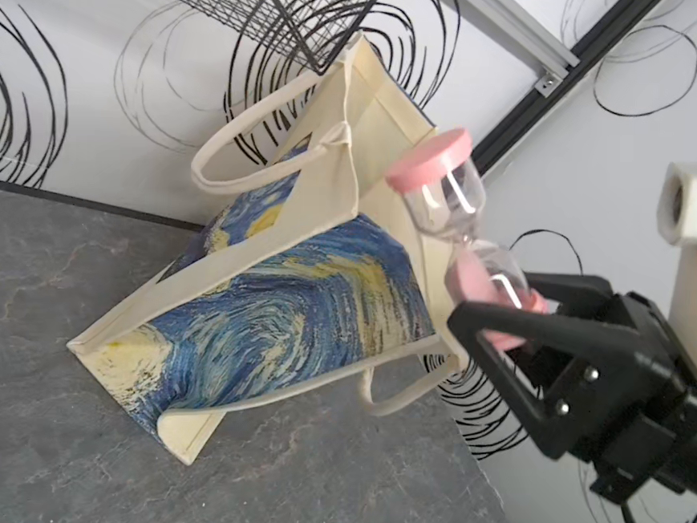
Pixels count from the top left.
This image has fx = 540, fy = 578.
What's the camera depth reading for the canvas bag near (277, 310), in mm?
448 millimeters
Who is nearer to the camera, point (212, 387) or point (372, 360)?
Point (372, 360)
I'd like the distance from the camera to point (461, 338). Give it in mm.
291 millimeters
Is it point (596, 364) or point (259, 420) that's farther from the camera?
Point (259, 420)
